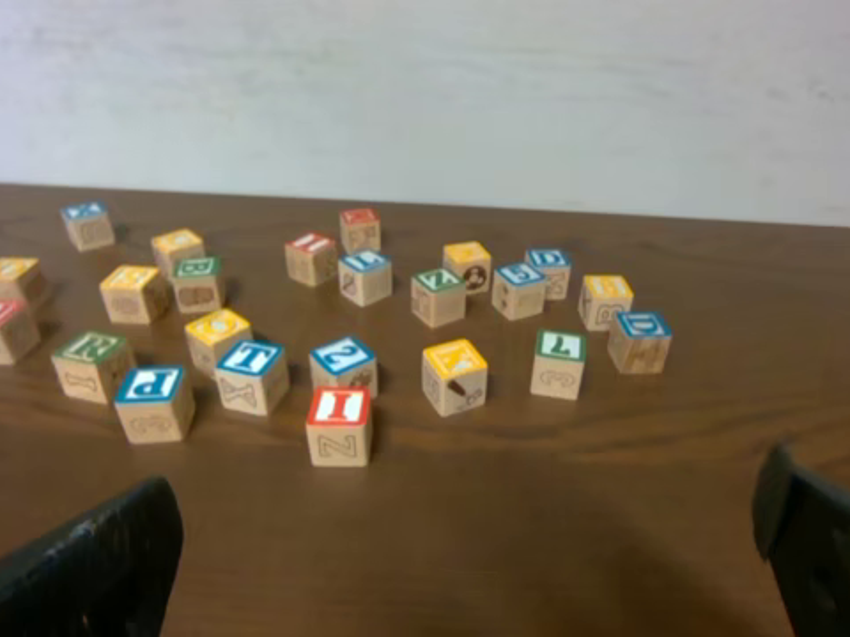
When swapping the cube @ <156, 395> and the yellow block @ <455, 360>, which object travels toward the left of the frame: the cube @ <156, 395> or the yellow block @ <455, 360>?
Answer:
the yellow block
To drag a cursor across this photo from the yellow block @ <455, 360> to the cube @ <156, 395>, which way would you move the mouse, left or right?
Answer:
left
